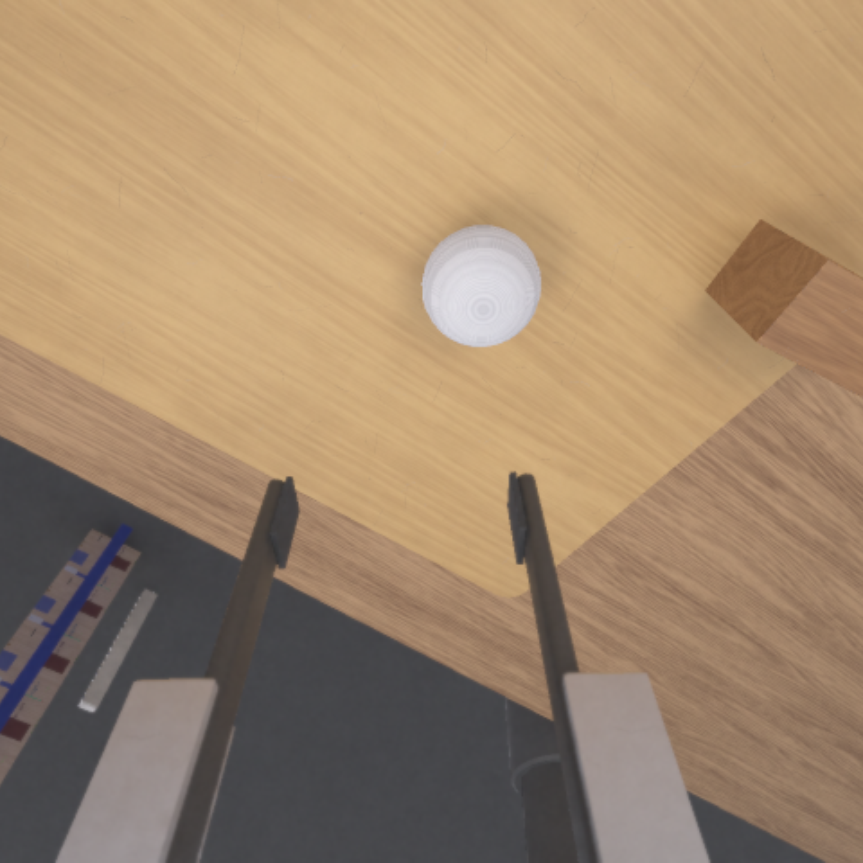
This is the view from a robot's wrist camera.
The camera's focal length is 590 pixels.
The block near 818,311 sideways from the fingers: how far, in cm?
right: 17cm
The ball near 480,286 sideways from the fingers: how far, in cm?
right: 3cm
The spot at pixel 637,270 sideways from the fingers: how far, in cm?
right: 12cm
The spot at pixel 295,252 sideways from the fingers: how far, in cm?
left: 6cm
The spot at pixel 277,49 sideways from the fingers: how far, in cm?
left: 6cm
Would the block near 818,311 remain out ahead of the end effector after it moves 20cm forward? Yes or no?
no
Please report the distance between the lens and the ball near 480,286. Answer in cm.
26cm
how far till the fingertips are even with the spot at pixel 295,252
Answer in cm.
18cm
